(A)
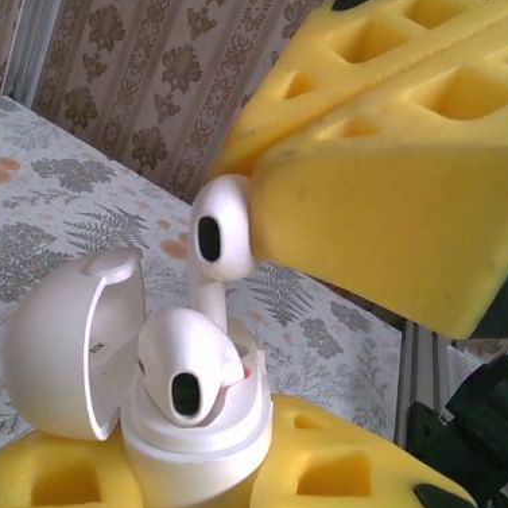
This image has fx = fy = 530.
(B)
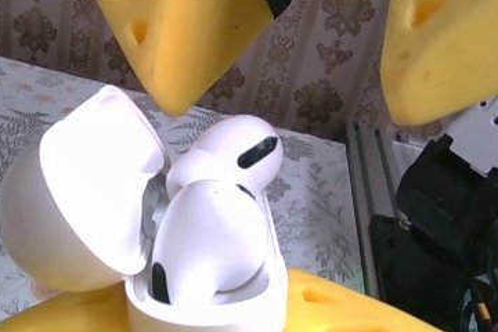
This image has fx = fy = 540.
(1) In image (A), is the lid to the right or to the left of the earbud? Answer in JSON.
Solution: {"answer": "left"}
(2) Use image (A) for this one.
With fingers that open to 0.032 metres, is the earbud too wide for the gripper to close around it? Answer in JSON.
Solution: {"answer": false}
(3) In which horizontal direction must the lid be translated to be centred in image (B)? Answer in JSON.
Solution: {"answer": "right"}
